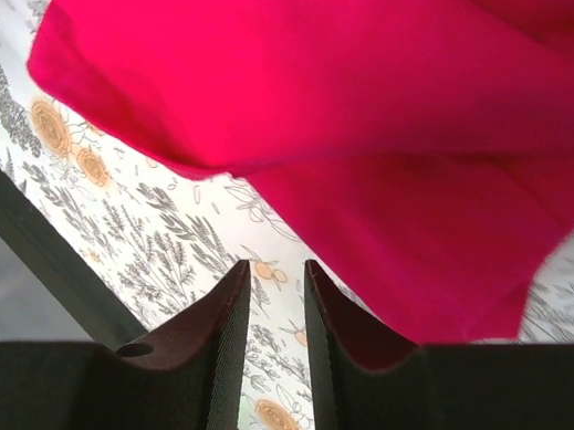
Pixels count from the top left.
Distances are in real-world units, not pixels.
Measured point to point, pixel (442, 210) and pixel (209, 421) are 11.4 cm apart.
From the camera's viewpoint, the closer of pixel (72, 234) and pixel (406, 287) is pixel (406, 287).
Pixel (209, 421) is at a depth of 6.7 cm.
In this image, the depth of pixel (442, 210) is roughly 15.3 cm.
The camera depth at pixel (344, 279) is 19.1 cm.
